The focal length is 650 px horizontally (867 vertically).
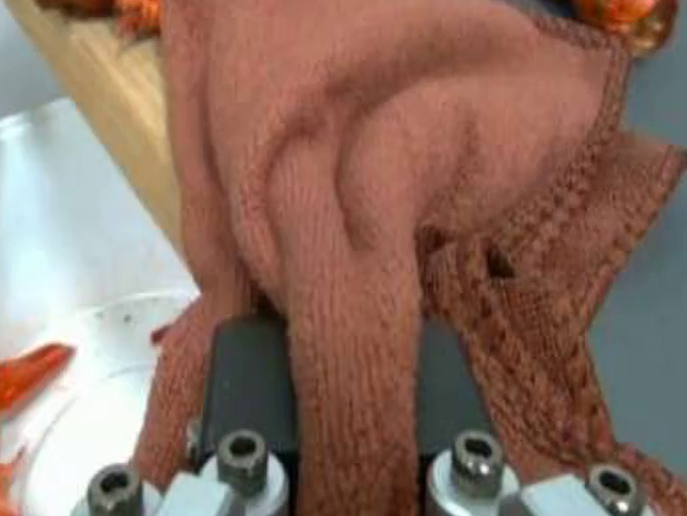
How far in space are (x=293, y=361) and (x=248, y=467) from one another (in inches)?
0.73

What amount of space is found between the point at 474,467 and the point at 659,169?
129mm

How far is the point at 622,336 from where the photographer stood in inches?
7.01

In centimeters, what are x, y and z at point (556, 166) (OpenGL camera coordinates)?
(5.3, 1.7, -17.2)

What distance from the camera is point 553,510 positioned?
8.0cm

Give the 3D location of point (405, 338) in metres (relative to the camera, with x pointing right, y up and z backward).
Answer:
(0.010, -0.010, -0.107)

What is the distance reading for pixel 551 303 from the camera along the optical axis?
5.99 inches

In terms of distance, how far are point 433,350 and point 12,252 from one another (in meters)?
0.267

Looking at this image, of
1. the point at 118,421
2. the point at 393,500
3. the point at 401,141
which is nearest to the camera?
the point at 393,500

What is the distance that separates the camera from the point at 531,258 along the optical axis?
158 mm

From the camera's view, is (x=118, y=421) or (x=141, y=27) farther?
(x=118, y=421)

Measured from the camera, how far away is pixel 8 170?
0.305 metres

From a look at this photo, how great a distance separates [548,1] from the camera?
26.7cm

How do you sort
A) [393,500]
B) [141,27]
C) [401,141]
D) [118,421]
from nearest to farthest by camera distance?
[393,500]
[401,141]
[141,27]
[118,421]

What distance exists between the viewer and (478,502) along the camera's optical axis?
0.093 m

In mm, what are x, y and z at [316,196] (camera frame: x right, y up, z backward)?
(-6, 8, -121)

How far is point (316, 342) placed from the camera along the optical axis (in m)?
0.103

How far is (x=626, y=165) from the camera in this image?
0.188m

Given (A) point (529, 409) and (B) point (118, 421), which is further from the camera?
(B) point (118, 421)

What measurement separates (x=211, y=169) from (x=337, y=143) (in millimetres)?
30

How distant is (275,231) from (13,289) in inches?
9.75

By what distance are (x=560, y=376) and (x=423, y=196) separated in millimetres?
42

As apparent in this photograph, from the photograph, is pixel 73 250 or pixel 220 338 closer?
pixel 220 338
